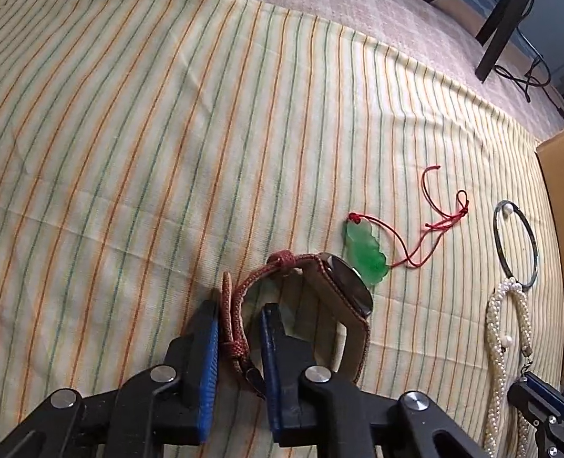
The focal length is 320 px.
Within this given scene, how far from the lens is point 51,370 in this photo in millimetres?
88

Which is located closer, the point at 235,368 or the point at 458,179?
the point at 235,368

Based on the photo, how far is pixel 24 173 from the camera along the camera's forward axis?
100 millimetres

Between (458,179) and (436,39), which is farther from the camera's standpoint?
(436,39)

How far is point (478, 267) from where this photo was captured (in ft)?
0.58

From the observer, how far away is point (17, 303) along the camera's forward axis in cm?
8.9

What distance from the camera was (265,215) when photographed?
0.14 m

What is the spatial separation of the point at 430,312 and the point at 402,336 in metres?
0.02

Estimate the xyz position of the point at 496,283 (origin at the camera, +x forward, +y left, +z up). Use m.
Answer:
(0.183, -0.147, -0.035)

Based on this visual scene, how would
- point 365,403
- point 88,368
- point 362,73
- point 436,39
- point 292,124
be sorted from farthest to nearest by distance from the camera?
point 436,39 → point 362,73 → point 292,124 → point 88,368 → point 365,403

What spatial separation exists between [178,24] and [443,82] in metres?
0.20

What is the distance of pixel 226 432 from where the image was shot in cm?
10.6

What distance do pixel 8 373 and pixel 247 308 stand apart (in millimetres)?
101

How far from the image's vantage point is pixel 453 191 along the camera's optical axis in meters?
0.19

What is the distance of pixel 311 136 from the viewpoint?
0.16 m

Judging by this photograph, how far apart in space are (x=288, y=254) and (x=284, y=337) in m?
0.03

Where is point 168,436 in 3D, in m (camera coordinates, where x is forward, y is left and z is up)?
(0.061, 0.025, -0.049)

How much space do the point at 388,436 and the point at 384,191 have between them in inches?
4.85

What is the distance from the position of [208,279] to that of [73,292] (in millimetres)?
52

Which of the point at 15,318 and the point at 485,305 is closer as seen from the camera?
the point at 15,318

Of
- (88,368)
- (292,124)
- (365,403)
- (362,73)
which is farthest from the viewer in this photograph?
(362,73)

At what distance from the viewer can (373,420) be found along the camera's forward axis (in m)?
0.07

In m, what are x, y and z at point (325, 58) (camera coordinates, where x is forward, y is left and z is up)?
(0.179, -0.030, 0.104)
